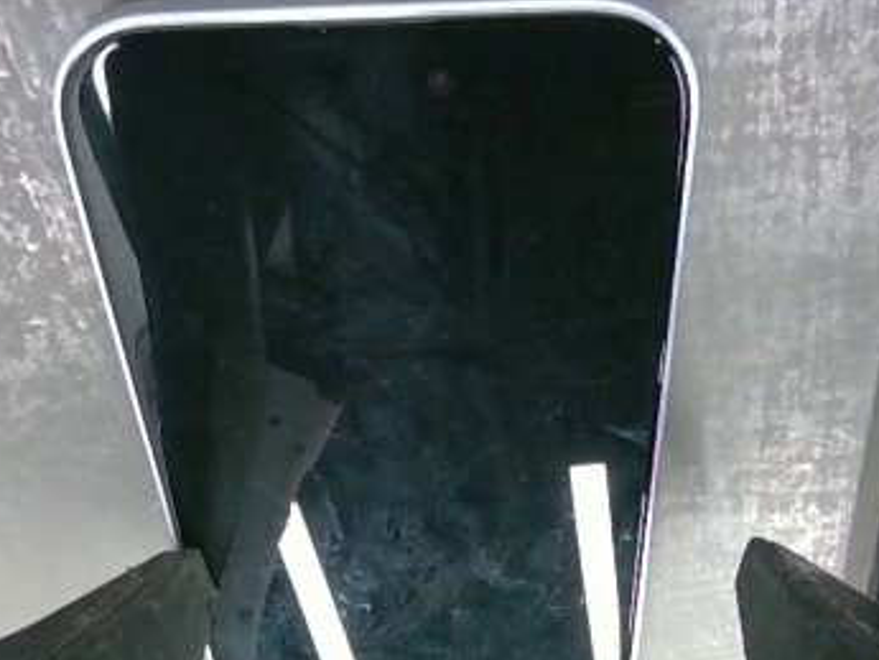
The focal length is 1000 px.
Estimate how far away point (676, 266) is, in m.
0.122
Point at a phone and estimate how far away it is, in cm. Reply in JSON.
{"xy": [383, 217], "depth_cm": 11.5}
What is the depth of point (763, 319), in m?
0.138
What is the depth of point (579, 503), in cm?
14.2
